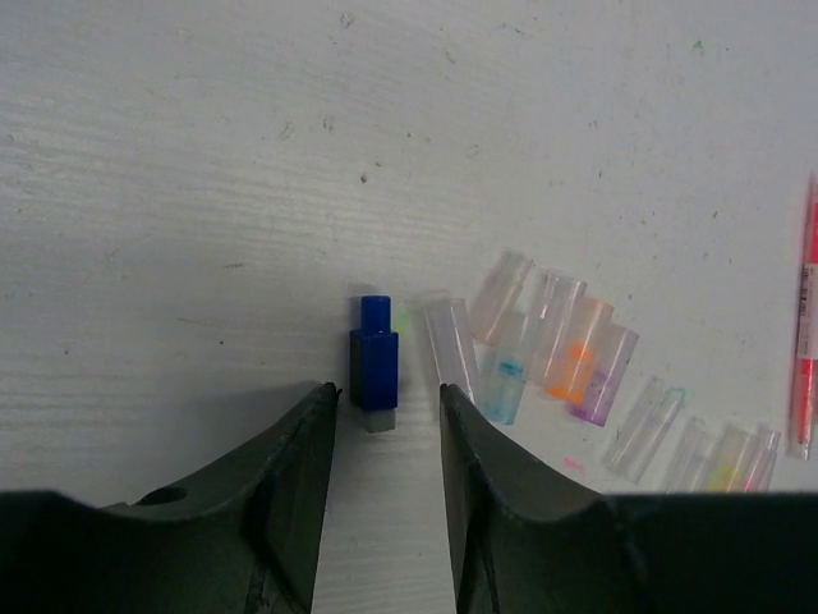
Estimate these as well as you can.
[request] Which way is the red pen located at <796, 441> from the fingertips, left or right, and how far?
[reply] 20.8 centimetres right
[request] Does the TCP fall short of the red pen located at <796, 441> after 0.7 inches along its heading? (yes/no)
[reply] Yes
